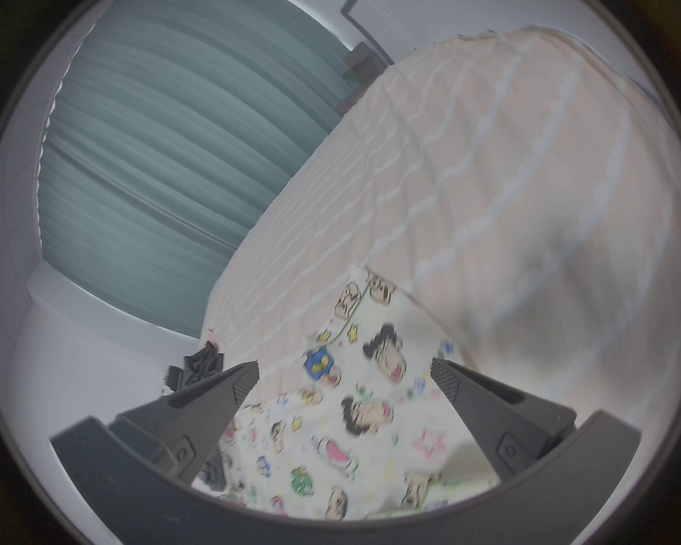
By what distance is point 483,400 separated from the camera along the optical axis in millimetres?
46

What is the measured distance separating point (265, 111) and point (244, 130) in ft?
0.600

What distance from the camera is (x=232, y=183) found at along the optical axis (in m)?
1.129

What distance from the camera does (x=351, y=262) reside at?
28.2 cm

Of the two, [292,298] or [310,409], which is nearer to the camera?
[310,409]

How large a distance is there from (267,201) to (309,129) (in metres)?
0.608

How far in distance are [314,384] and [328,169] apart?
1.956ft

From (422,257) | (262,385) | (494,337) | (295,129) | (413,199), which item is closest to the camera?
(494,337)

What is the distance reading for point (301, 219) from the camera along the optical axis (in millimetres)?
520

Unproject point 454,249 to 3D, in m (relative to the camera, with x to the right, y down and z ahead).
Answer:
(0.117, -0.023, 0.169)

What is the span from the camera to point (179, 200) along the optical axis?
3.439 feet

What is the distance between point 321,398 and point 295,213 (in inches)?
21.12

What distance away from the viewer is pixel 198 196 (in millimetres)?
1091

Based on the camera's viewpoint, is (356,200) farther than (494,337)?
Yes

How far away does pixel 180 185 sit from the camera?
3.247ft

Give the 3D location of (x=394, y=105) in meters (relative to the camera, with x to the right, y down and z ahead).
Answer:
(0.118, -0.362, 0.306)

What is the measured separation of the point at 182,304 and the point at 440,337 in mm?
2347

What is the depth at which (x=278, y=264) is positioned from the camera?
1.624 ft

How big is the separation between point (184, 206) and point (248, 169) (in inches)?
22.86

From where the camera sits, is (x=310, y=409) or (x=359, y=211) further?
(x=359, y=211)

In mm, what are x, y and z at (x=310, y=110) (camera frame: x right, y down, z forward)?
(-196, -1075, 972)

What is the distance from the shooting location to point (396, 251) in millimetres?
226

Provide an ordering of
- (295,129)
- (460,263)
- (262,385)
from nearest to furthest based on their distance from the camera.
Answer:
(460,263) < (262,385) < (295,129)
